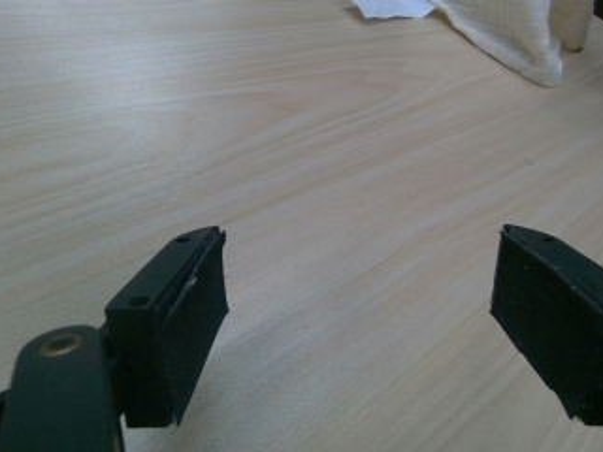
How far is point 155,189 located from point 441,72 (cm)? 22.2 cm
what depth is point 441,72 at
[cm] 28.9 cm
Quick check: how far is point 458,330 from point 276,230 (cm)? 8.4 cm
